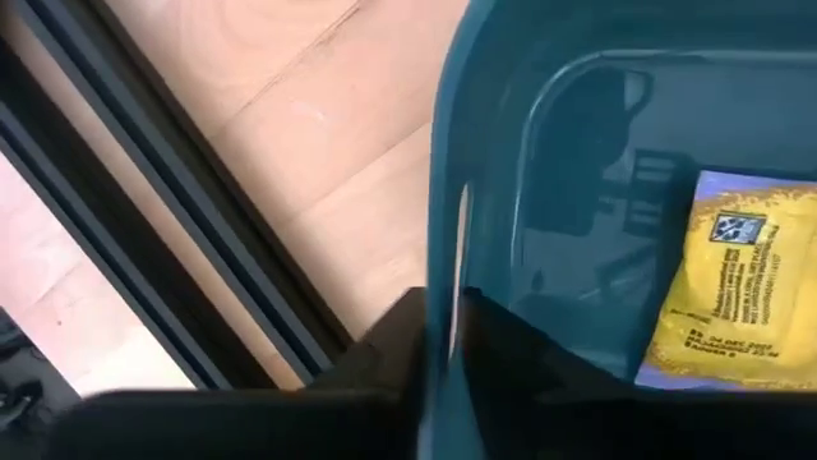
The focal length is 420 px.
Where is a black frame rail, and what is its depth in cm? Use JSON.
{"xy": [81, 32], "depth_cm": 14.6}
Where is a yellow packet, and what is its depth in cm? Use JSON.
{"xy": [735, 330], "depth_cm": 12.2}
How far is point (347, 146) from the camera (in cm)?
15.5
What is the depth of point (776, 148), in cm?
11.6
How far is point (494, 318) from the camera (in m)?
0.084
